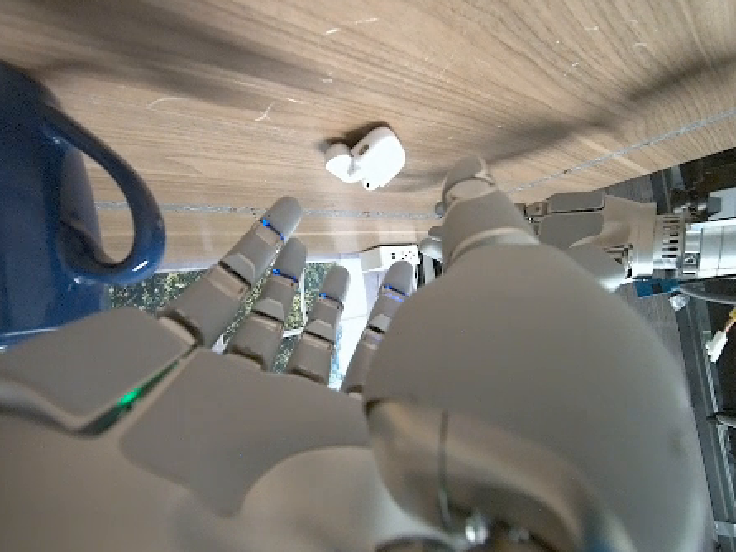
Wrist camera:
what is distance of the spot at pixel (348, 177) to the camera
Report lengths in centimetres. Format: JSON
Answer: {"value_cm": 30.0}
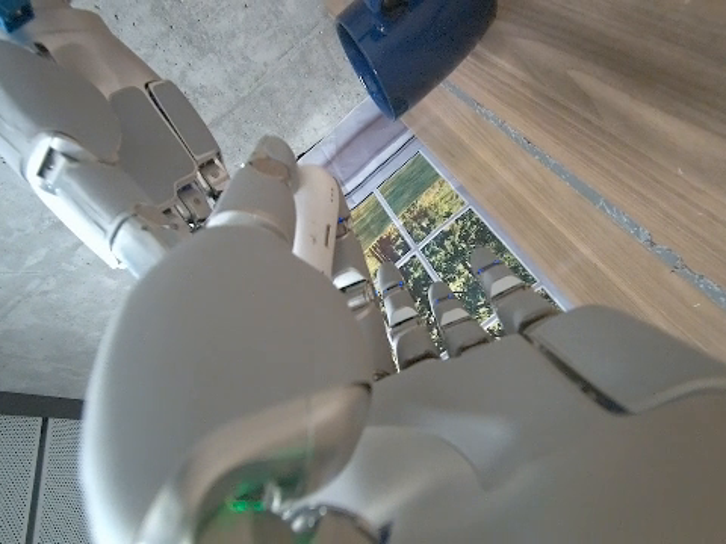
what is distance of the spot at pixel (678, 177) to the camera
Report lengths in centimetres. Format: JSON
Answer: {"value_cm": 19.3}
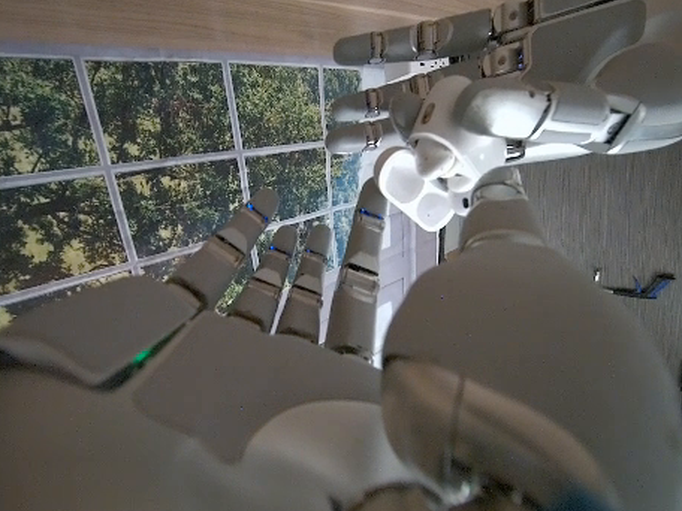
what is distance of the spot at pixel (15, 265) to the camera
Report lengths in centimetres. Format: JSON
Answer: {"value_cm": 40.0}
